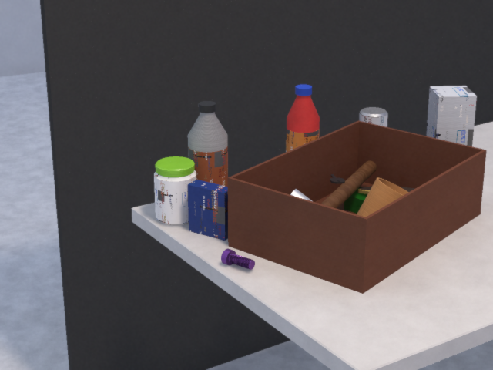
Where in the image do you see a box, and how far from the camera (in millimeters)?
[208, 209], 1598 millimeters

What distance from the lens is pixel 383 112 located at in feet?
5.94

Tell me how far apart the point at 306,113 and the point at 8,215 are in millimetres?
1784

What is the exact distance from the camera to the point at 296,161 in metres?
1.67

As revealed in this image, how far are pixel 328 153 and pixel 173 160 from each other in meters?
0.29

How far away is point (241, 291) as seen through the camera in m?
1.45

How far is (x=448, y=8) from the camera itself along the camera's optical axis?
245.5 centimetres

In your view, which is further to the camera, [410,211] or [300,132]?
[300,132]

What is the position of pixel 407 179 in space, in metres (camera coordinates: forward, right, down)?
(1.773, 0.296, -0.011)

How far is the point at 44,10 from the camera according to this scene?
1866 millimetres

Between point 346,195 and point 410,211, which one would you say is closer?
point 410,211

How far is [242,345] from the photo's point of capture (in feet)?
7.95

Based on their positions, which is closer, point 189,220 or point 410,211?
point 410,211

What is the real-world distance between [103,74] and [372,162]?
0.59m

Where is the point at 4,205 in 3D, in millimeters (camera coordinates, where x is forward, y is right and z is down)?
(3349, -838, 71)

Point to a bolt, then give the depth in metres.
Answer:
(236, 260), 1.500 metres

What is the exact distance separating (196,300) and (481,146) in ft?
2.48

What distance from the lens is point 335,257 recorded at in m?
1.44

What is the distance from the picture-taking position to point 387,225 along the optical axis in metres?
1.44
